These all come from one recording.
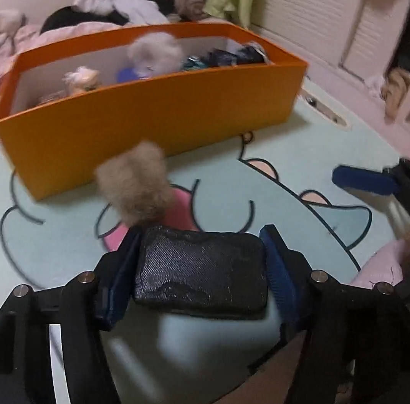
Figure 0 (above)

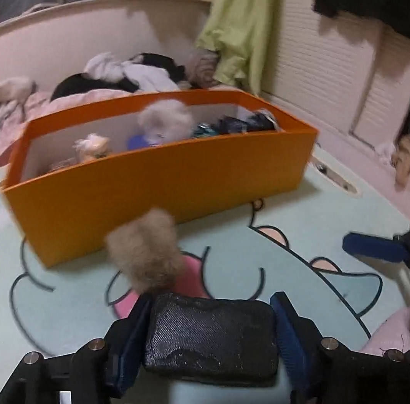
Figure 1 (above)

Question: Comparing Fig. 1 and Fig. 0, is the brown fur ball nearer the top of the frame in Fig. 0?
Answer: Yes

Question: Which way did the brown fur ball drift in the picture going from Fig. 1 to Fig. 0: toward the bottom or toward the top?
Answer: Toward the top

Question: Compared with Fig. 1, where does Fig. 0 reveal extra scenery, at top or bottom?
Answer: Bottom

